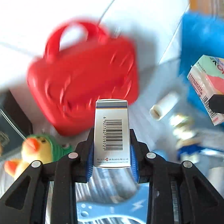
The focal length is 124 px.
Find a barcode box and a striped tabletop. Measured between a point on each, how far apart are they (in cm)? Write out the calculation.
Barcode box: pixel (111, 132), depth ≈ 10.5 cm
Striped tabletop: pixel (107, 188), depth ≈ 23.1 cm
Gap in the image plane ≈ 17.2 cm
Depth gap = 23.1 - 10.5 = 12.6 cm
Total distance = sqrt(gap in the image plane^2 + depth gap^2) = sqrt(17.2^2 + 12.6^2) = 21.3 cm
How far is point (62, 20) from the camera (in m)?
0.301
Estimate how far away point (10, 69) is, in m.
0.285
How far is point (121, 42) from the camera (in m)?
0.272
